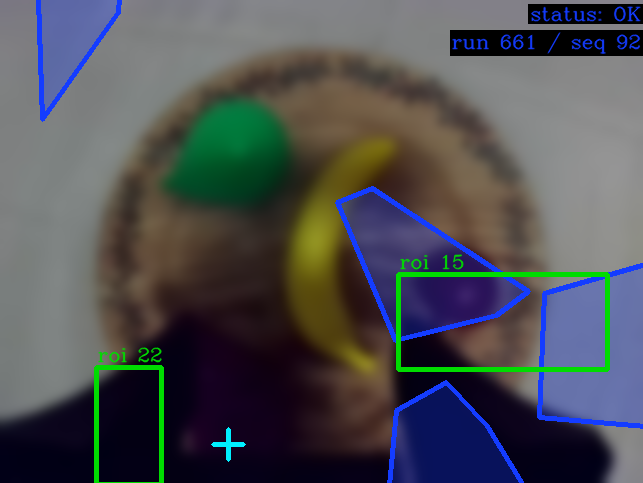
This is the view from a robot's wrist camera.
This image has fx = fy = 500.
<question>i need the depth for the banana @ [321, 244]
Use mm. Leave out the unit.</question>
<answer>296</answer>
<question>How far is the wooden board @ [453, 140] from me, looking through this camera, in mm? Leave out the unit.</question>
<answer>323</answer>
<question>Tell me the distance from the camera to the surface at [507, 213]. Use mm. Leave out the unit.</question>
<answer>316</answer>
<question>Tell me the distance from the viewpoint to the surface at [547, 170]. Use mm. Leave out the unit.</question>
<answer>329</answer>
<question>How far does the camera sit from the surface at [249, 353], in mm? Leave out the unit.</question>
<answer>304</answer>
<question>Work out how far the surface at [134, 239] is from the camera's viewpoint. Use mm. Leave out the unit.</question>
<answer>331</answer>
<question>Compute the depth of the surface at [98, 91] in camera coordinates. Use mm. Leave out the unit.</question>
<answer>350</answer>
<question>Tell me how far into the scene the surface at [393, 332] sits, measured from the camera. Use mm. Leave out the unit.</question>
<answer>322</answer>
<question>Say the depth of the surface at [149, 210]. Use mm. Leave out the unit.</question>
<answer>333</answer>
